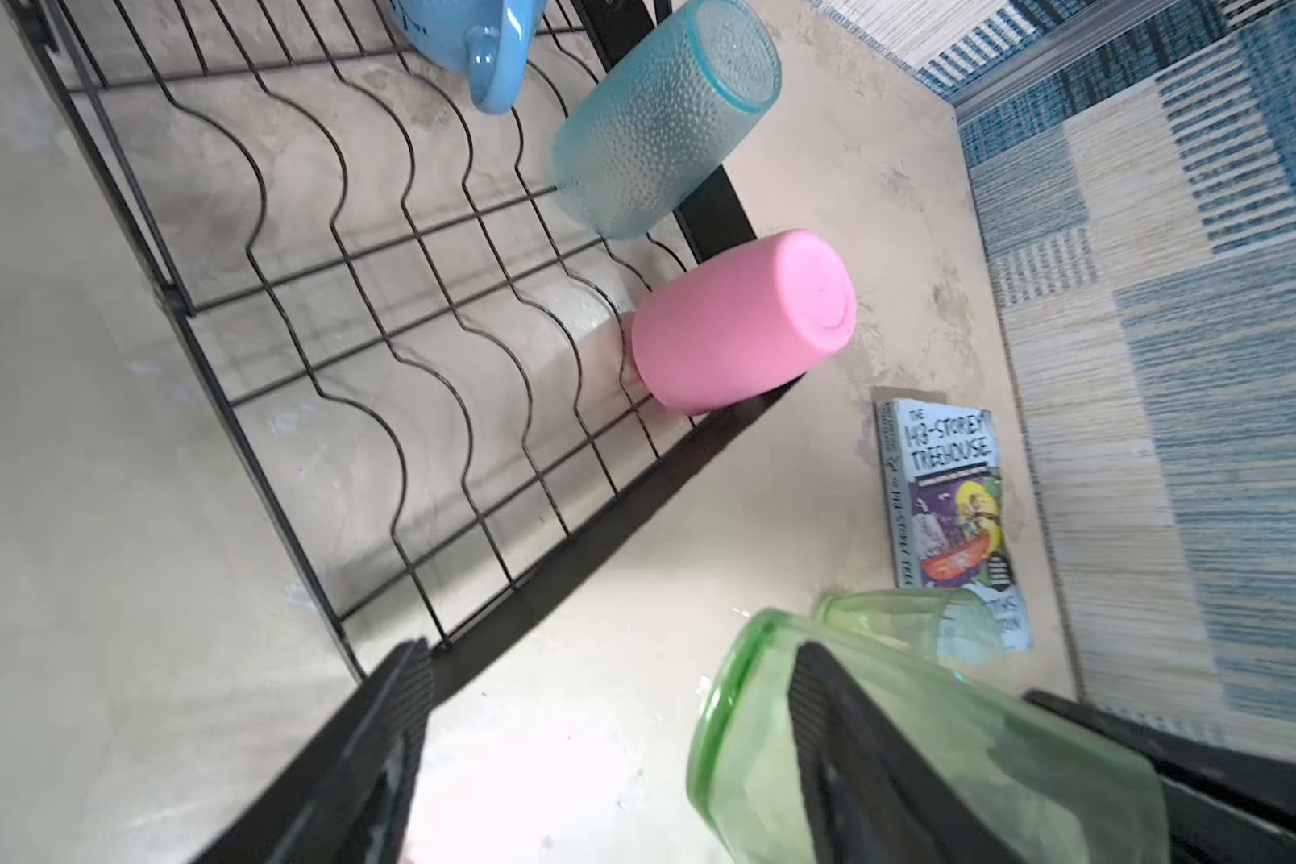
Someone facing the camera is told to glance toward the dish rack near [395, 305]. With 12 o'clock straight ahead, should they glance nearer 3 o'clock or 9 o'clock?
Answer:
3 o'clock
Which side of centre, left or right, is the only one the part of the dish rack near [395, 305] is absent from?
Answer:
Right
